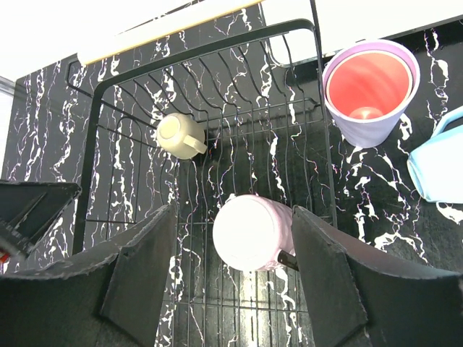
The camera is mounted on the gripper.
Would the light blue handled cup at <435, 164> be in the half of this photo touching the neighbouring image if the neighbour went on the right? Answer: Yes
A tool is carried from the mauve cup at <362, 133> straight over to the mug at <181, 135>. Does it head right or left in the picture? Answer: Left
Scanning the image left to right, which of the mauve cup at <362, 133> or the light blue handled cup at <435, 164> would the arm reach last? Answer: The light blue handled cup
